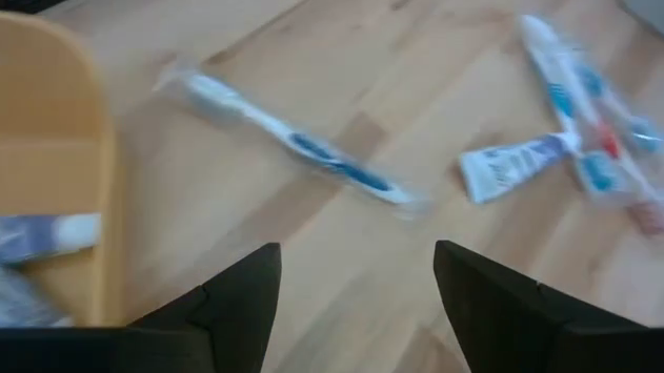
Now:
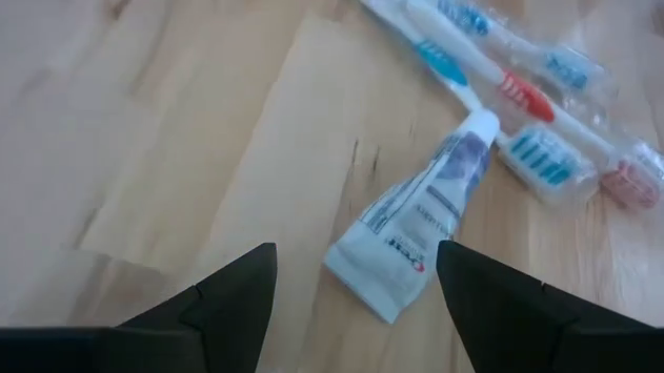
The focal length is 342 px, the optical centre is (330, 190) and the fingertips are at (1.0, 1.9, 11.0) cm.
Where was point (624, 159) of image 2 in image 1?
[656, 200]
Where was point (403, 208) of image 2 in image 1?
[506, 154]
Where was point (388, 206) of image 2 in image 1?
[498, 150]
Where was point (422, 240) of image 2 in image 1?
[508, 173]
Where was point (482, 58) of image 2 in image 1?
[589, 107]
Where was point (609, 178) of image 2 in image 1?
[640, 206]
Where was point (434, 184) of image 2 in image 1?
[527, 150]
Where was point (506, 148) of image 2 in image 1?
[578, 159]
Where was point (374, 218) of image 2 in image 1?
[488, 152]
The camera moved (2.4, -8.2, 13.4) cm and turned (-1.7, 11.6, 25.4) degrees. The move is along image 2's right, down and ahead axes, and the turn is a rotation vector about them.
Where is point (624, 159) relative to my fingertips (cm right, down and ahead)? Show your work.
In image 1: (656, 200)
Lens distortion: small
Corrected for the turn = (656, 200) rotated by (1.7, -11.6, -25.4) degrees = (523, 82)
Disparity in x = 523 - 624 = -101 px
Pixels from centre = 523 - 330 = 193 px
Depth = (focal length * move right - pixels from centre * move ahead) / disparity = (342 * 2.4 - 193 * 13.4) / (-101) = (820.8 - 2586.2) / (-101) = -1765.4 / (-101) = 17.5 cm
Right of the camera ≈ 15.3 cm
Down from the camera ≈ -1.6 cm
From the fingertips = (right, down, depth) - fingertips = (15.3, -1.6, 17.5) - (1.0, 1.9, 11.0) = (14.3, -3.5, 6.5) cm
Between the fingers? no
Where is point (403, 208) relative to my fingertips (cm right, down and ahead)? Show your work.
In image 1: (506, 154)
Lens distortion: small
Corrected for the turn = (506, 154) rotated by (1.7, -11.6, -25.4) degrees = (397, 94)
Disparity in y = 94 - 208 = -114 px
Pixels from centre = 94 - 190 = -96 px
Depth = (focal length * move down - pixels from centre * move ahead) / disparity = (342 * (-8.2) - (-96) * 13.4) / (-114) = (-2804.4 - (-1286.4)) / (-114) = -1518 / (-114) = 13.3 cm
Right of the camera = (x - centre x) * depth / focal length = (403 - 330) * 13.3 / 342 = 2.8 cm
Down from the camera = (y - centre y) * depth / focal length = (208 - 190) * 13.3 / 342 = 0.7 cm
From the fingertips = (right, down, depth) - fingertips = (2.8, 0.7, 13.3) - (1.0, 1.9, 11.0) = (1.8, -1.2, 2.3) cm
Between the fingers? no
